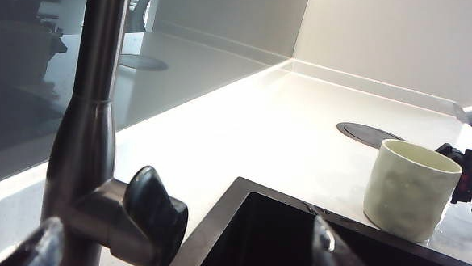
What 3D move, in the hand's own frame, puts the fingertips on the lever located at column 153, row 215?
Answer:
Left: 0.9 inches, down: 2.5 inches and forward: 2.4 inches
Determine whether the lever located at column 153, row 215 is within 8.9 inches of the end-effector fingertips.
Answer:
Yes
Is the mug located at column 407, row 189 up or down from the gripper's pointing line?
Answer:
Down
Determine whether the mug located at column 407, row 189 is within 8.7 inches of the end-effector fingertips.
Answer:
No
